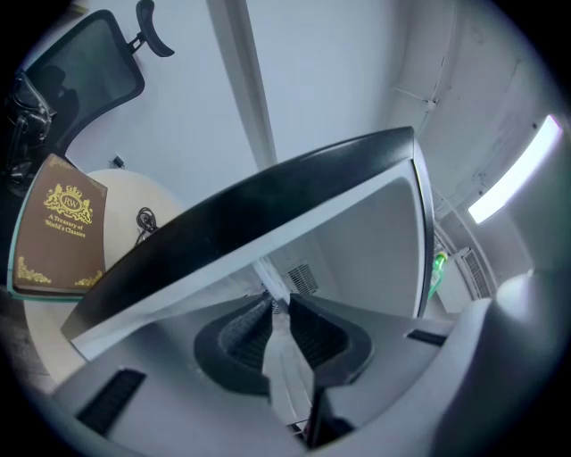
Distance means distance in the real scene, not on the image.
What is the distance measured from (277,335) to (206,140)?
1.160m

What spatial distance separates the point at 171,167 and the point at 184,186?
209 millimetres

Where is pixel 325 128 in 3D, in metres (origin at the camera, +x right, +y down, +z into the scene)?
(0.345, -0.861, 0.990)

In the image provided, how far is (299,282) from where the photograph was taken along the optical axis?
0.296 m

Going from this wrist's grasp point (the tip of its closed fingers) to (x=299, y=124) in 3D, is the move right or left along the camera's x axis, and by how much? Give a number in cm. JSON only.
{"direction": "right", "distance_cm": 9.8}

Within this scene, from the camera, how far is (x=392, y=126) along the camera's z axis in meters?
1.187

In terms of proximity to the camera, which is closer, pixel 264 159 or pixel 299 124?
pixel 299 124

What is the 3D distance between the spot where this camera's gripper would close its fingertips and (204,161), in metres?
1.160

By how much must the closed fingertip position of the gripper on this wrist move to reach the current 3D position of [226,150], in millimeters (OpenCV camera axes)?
(-471, -655, 813)

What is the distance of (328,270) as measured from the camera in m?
0.299

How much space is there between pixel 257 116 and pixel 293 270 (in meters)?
1.062

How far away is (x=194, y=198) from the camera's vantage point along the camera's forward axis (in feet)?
3.583

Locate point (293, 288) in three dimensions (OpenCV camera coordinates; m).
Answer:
(0.020, 0.142, 0.294)

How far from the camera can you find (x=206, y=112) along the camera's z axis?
637 millimetres

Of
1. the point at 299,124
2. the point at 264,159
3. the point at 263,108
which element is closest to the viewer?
the point at 263,108

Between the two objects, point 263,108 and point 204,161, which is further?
point 204,161

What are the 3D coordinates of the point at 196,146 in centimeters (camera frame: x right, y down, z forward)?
(-63.4, -57.6, 77.8)

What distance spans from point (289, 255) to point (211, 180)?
111.9cm

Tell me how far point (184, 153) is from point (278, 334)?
116.6 cm

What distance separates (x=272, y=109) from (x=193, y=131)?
21.52 inches

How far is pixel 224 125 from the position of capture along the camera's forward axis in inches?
29.97

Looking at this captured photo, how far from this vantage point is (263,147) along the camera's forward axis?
105.8 centimetres

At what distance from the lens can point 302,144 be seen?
1.039 metres

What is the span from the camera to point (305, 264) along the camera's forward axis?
29.1 centimetres

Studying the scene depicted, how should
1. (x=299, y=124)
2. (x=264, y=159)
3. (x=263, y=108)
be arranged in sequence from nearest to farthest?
(x=263, y=108) < (x=299, y=124) < (x=264, y=159)
